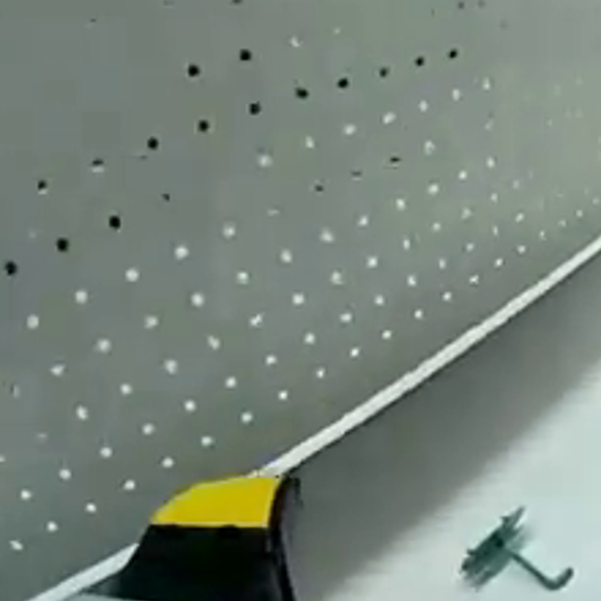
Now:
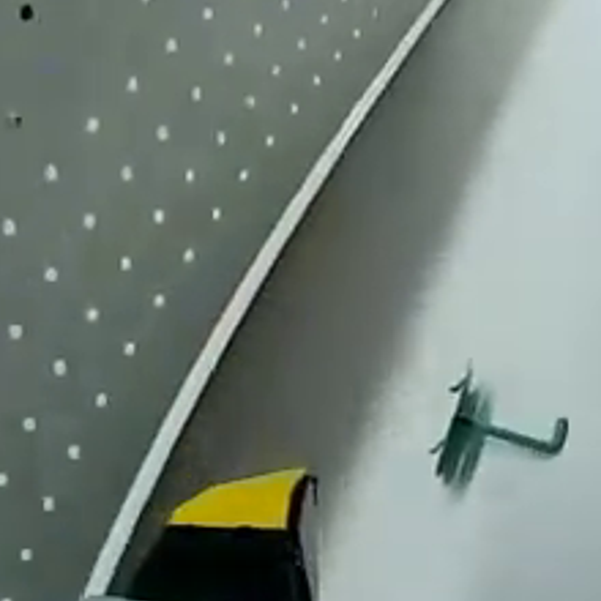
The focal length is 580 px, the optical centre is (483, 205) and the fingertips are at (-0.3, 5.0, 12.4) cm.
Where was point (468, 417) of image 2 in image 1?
[503, 541]
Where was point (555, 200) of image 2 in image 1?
out of view
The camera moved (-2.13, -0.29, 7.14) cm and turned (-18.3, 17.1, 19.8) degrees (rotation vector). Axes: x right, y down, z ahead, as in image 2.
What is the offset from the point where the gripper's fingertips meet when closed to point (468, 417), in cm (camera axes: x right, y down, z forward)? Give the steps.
Match in image 1: (503, 541)
Lens distortion: too large to triangulate
Depth ≈ 20.9 cm
Right of the camera ≈ -0.6 cm
Down from the camera ≈ 8.0 cm
Offset = (right, down, depth) − fingertips = (-0.6, 8.0, 20.9) − (-0.3, 5.0, 12.4) = (-0.3, 3.0, 8.5) cm
Between the fingers? no
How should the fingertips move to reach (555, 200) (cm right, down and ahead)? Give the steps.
Match in image 1: out of view, so can't triangulate
Depth ≈ 28.6 cm
Right of the camera = (x − centre x) × depth ÷ focal length = (555 − 483) × 28.6 ÷ 580 = 3.6 cm
Down from the camera = (y − centre y) × depth ÷ focal length = (200 − 205) × 28.6 ÷ 580 = -0.2 cm
Offset = (right, down, depth) − fingertips = (3.6, -0.2, 28.6) − (-0.3, 5.0, 12.4) = (3.9, -5.2, 16.2) cm
Between the fingers? no
